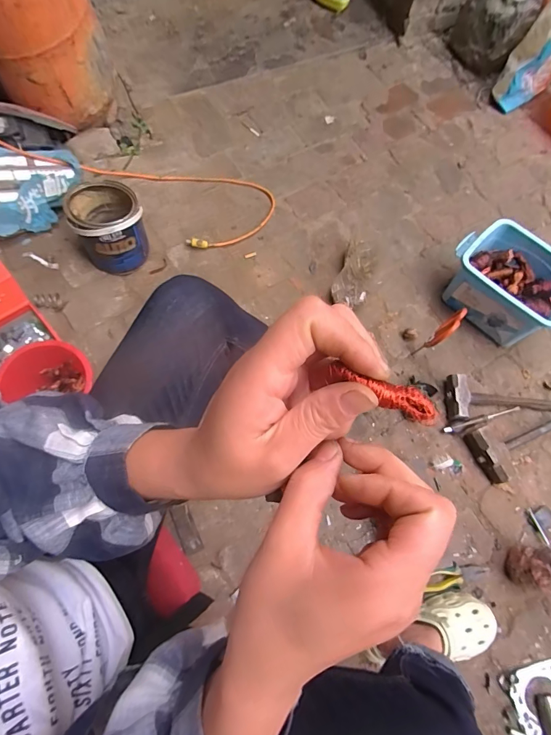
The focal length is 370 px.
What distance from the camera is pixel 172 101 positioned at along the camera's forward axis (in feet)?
3.929

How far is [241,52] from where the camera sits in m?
1.267

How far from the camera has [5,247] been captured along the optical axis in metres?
0.975

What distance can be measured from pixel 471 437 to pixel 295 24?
4.605ft

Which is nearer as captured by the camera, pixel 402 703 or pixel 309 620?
pixel 309 620

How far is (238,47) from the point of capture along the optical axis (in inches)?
50.15

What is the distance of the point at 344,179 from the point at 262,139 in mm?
278

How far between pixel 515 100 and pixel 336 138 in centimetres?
54.5

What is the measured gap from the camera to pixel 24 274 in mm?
980

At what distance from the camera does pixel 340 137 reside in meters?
1.185

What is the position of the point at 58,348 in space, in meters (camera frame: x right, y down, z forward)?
(-0.452, -0.032, 0.756)

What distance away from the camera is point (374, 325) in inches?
37.25

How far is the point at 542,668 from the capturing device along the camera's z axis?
2.163ft

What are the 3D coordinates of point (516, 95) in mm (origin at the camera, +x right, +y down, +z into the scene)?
(709, -791, 1203)

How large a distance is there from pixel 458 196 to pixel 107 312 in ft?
3.313

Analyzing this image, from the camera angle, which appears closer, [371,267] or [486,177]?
[371,267]

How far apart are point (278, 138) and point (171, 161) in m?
0.326

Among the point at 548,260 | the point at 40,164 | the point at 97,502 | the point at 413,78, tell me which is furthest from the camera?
the point at 413,78

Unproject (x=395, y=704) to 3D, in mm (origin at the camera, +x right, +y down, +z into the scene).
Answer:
(108, 309, 312)

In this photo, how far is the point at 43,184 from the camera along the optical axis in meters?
0.957

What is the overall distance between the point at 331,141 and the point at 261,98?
263 mm

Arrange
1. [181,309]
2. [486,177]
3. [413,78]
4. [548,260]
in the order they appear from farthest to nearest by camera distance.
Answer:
[413,78] > [486,177] > [548,260] > [181,309]

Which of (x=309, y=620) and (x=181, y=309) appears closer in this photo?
(x=309, y=620)
